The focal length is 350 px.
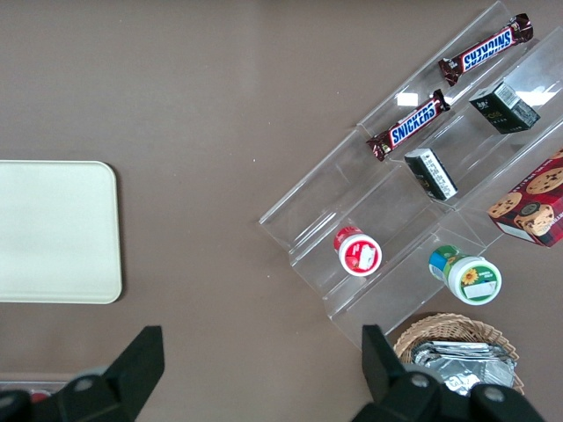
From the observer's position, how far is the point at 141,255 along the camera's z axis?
2.063 ft

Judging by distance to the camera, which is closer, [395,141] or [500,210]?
[500,210]

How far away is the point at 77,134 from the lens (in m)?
0.601

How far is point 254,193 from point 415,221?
0.282 meters

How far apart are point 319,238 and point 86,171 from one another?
41.7 centimetres

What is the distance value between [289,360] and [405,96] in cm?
51.1

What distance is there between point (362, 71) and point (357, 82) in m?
0.018

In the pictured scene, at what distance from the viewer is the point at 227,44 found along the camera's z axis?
0.571 metres

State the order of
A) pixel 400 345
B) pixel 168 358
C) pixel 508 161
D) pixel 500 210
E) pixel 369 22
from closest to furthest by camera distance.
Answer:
pixel 500 210 < pixel 508 161 < pixel 369 22 < pixel 400 345 < pixel 168 358

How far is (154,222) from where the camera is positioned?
2.032 feet

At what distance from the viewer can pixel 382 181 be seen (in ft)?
1.919

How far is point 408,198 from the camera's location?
1.968 ft

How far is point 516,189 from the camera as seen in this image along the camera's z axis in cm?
44.0

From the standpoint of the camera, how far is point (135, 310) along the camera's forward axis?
2.122 feet

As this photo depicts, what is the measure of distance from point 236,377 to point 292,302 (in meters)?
0.184

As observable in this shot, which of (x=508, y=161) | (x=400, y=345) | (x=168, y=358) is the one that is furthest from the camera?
(x=168, y=358)

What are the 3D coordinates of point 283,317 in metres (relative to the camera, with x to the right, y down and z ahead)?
(-0.006, 0.201, 0.638)

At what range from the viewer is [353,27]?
0.564 metres

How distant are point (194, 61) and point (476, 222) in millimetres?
509

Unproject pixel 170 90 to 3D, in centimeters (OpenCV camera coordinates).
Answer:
(-19.5, -19.8, 58.5)

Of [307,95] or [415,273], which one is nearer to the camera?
[415,273]

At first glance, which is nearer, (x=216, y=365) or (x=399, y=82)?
(x=399, y=82)

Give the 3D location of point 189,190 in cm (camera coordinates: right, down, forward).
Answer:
(-17.0, -3.2, 61.0)
